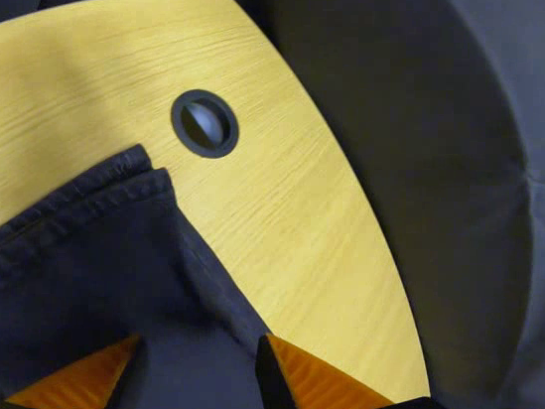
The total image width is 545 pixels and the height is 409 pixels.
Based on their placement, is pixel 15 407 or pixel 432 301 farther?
pixel 432 301

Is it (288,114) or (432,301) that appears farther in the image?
(432,301)

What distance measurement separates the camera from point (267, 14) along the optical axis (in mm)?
255

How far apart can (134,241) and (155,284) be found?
0.03 m

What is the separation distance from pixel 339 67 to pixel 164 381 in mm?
300

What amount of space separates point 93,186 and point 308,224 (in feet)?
0.55

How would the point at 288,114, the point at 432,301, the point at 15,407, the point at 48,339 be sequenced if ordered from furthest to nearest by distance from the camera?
the point at 432,301, the point at 288,114, the point at 48,339, the point at 15,407

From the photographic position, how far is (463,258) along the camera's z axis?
30.4cm

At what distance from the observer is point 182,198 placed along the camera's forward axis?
7.05 inches

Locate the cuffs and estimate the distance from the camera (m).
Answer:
[27, 269], 0.106 m

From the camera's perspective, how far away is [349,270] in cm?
29.1

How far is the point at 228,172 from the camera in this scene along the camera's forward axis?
0.21 meters

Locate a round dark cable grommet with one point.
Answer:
[204,122]

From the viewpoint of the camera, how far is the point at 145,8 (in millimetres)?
184

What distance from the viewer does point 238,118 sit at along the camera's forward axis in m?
0.23

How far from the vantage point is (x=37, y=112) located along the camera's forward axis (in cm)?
12.5

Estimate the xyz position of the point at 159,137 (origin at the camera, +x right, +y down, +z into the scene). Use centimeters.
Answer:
(-6.5, -4.6, 17.5)

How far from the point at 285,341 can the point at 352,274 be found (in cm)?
17.2

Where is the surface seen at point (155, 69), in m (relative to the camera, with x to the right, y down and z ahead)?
(-0.073, -0.102, 0.182)
